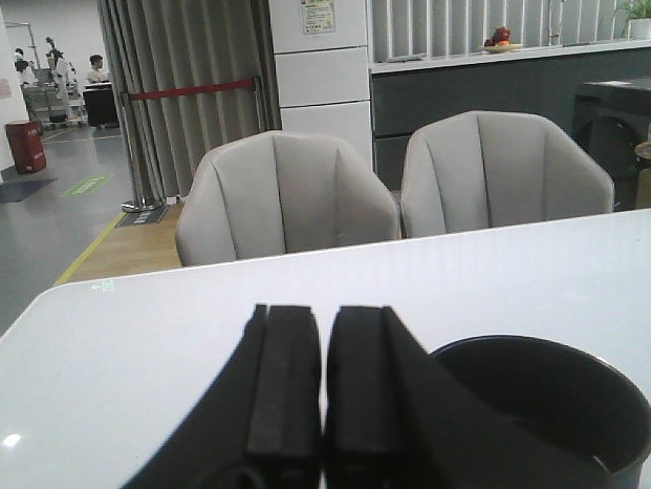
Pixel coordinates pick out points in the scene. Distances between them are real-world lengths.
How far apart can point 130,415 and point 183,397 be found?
0.056 metres

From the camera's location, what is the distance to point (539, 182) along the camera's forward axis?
122.1 cm

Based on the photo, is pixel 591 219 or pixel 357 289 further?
pixel 591 219

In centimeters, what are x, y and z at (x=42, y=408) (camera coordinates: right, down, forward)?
(-31.3, 18.1, 58.1)

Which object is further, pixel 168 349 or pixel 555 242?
pixel 555 242

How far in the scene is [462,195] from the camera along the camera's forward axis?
123.9 centimetres

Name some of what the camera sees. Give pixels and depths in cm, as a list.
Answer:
- pot [552, 402]: 46.3 cm

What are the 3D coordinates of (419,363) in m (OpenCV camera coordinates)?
(0.016, 0.020, 0.088)

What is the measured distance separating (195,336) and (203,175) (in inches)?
21.19

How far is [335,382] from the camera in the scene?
0.308ft

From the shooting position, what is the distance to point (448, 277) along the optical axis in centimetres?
79.4

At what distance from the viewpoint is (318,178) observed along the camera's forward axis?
1193 millimetres

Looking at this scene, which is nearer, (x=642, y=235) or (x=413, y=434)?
(x=413, y=434)

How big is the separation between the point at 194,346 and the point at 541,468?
0.647 m

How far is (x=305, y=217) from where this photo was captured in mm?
1210

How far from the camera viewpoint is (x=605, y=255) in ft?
2.690

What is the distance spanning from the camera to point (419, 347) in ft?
0.308

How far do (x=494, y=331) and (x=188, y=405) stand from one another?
0.374 m
